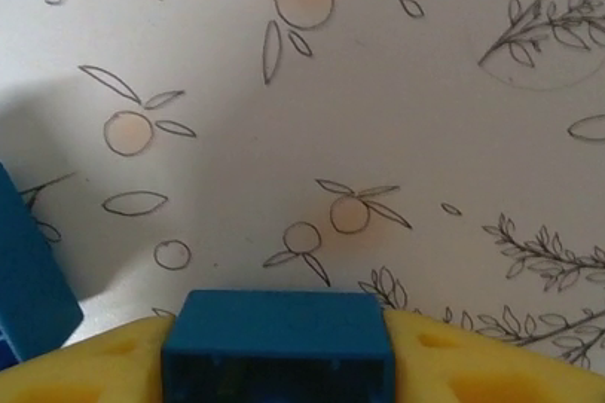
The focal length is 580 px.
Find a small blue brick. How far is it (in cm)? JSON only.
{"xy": [278, 379], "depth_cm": 8.1}
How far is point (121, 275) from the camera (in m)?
0.10
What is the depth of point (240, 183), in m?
0.10
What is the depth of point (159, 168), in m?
0.10
